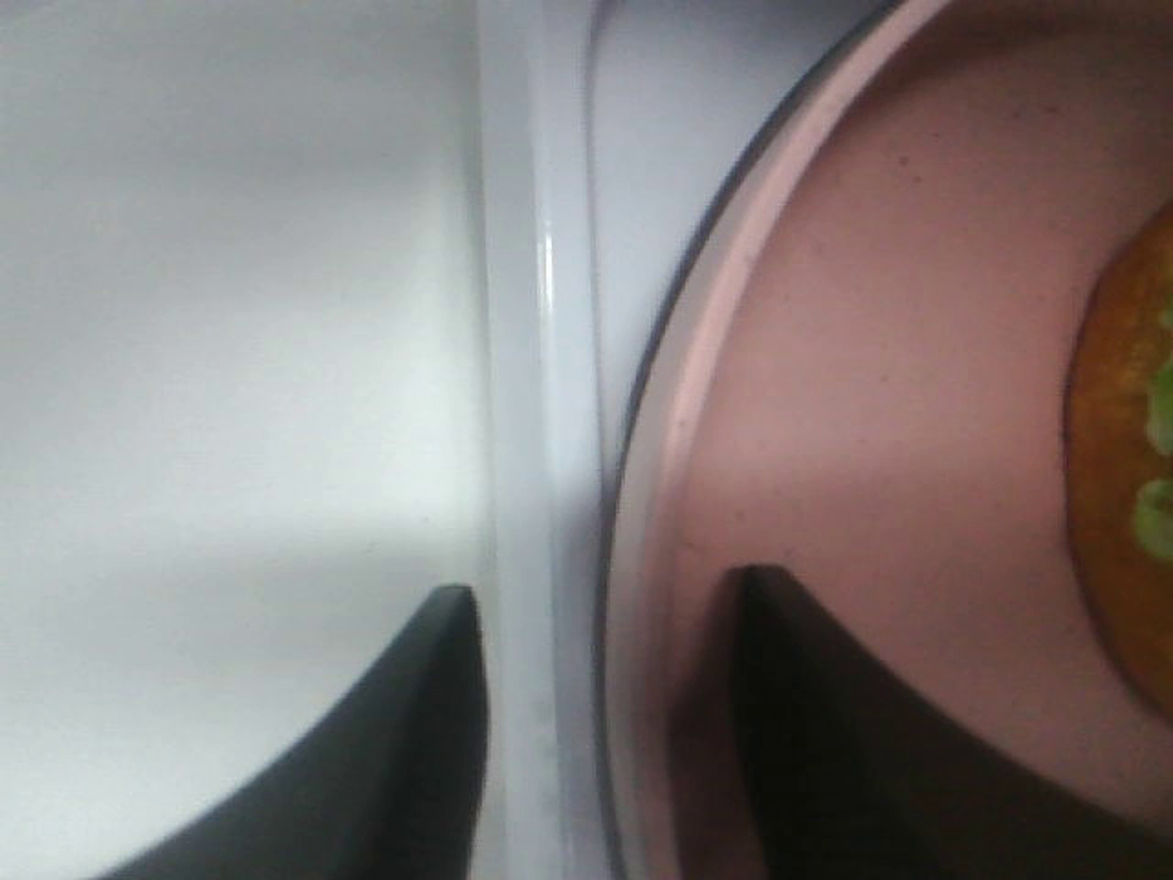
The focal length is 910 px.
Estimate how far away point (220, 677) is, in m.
0.15
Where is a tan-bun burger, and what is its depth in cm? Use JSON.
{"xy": [1117, 512], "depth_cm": 13.0}
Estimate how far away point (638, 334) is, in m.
0.13
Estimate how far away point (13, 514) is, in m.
0.14
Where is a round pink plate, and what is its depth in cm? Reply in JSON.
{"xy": [864, 367], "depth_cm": 13.2}
